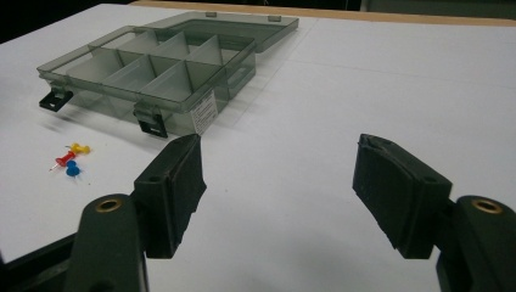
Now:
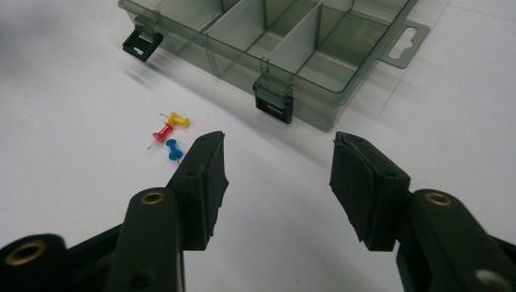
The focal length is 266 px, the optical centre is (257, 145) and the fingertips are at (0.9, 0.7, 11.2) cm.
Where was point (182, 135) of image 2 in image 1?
[82, 159]
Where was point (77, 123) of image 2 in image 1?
out of view
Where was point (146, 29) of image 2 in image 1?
[60, 90]
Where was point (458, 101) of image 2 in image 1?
[287, 110]
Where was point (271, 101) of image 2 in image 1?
[147, 120]
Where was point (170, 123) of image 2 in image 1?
[73, 151]
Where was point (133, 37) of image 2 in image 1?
[49, 96]
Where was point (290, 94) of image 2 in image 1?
[157, 112]
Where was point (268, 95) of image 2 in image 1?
[144, 117]
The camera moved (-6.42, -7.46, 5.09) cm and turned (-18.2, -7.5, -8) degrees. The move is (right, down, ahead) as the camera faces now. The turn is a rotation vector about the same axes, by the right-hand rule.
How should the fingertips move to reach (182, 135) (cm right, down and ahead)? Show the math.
Match in image 1: (82, 159)
Lens distortion: small
With the camera's turn undone = (82, 159) rotated by (18.2, 7.5, 8) degrees = (127, 53)
Parallax in y = 53 - 135 = -82 px
Pixels from centre = 53 - 145 = -92 px
Depth = (focal length × move down - pixels from centre × move ahead) / parallax = (266 × (-7.46) - (-92) × 5.09) / (-82) = (-1984.36 - (-468.28)) / (-82) = -1516.08 / (-82) = 18.5 cm
Right of the camera = (x - centre x) × depth / focal length = (182 - 257) × 18.5 / 266 = -5.2 cm
Down from the camera = (y - centre y) × depth / focal length = (135 - 145) × 18.5 / 266 = -0.7 cm
From the fingertips = (right, down, depth) - fingertips = (-5.2, -0.7, 18.5) - (0.9, 0.7, 11.2) = (-6.1, -1.4, 7.3) cm
Would the fingertips close on that exact spot? no
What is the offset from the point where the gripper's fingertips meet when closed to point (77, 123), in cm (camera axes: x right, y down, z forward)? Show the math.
Match in image 1: out of view, so can't triangulate
Estimated depth ≈ 20.0 cm
Right of the camera ≈ -13.7 cm
Down from the camera ≈ -1.7 cm
From the fingertips = (right, down, depth) - fingertips = (-13.7, -1.7, 20.0) - (0.9, 0.7, 11.2) = (-14.6, -2.4, 8.8) cm
Would the fingertips close on that exact spot? no
